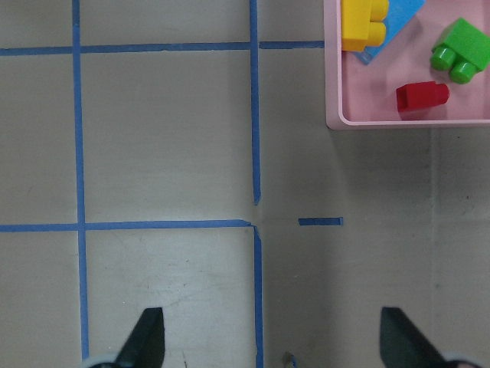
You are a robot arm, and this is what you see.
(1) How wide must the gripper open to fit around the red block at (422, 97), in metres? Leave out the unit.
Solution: 0.035
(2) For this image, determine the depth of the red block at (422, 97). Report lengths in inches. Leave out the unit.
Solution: 17.5
